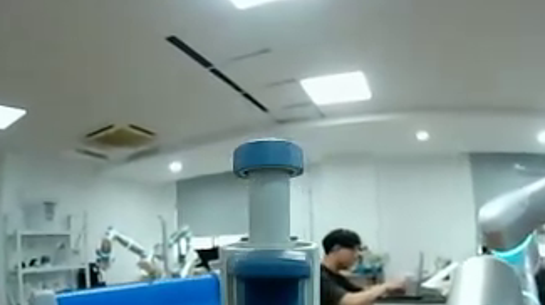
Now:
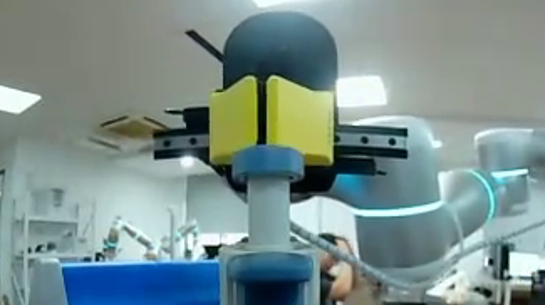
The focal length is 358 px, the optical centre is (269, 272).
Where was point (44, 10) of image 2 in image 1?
[24, 25]
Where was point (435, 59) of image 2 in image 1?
[417, 52]
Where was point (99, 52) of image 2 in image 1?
[82, 64]
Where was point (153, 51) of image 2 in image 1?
[135, 59]
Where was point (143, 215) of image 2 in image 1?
[135, 223]
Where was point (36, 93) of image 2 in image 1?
[20, 107]
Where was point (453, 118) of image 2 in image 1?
[438, 109]
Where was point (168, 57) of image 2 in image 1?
[150, 65]
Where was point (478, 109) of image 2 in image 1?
[463, 99]
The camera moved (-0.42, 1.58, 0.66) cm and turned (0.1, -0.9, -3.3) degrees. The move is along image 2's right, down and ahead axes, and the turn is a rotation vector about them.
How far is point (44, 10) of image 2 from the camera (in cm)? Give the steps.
In image 1: (24, 25)
Lens distortion: too large to triangulate
Estimated depth: about 152.1 cm
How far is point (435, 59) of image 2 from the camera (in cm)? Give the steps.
In image 1: (417, 52)
Lens distortion: too large to triangulate
Estimated depth: about 229.1 cm
